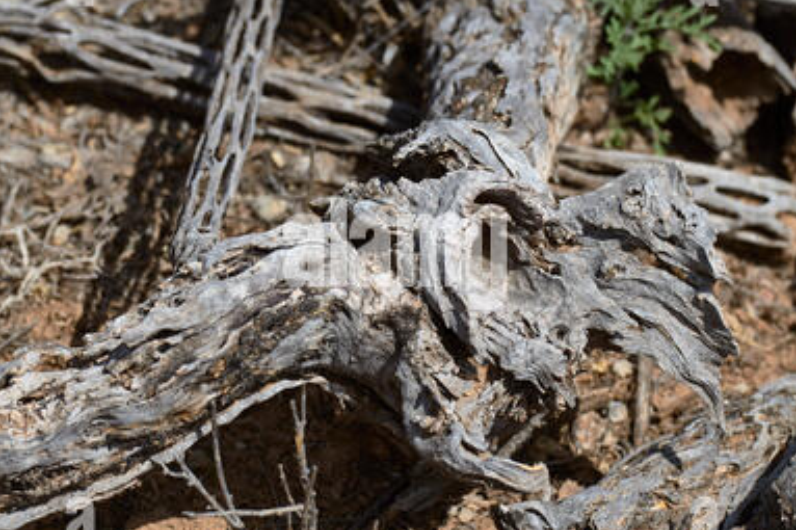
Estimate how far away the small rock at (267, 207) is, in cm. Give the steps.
Edge pixels: (250, 208), (288, 208)
Real size ≈ 14.6 cm
Size in pixels = 288 - 250 = 38 px
Focal length ≈ 1070 px
Distance from the camera = focal length · real size / size in pixels = 1070 · 14.6 / 38 = 411.1 cm
